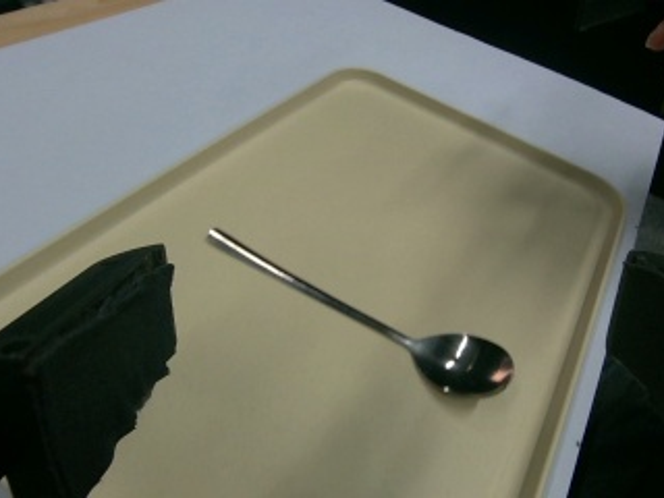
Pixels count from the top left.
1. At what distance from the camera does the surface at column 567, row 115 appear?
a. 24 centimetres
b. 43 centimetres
b.
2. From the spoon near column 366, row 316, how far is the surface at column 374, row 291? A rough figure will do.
2 centimetres.
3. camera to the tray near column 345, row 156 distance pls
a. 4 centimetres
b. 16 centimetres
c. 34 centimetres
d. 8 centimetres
c.
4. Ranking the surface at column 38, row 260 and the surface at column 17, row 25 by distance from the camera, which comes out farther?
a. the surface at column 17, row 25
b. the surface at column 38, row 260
a.
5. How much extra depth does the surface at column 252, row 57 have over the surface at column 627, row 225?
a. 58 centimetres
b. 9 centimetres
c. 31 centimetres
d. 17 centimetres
b.
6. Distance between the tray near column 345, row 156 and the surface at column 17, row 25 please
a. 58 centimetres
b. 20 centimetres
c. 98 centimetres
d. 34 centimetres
d.
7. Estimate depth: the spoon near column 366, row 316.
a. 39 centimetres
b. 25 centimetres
b.
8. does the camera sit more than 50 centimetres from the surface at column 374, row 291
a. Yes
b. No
b.
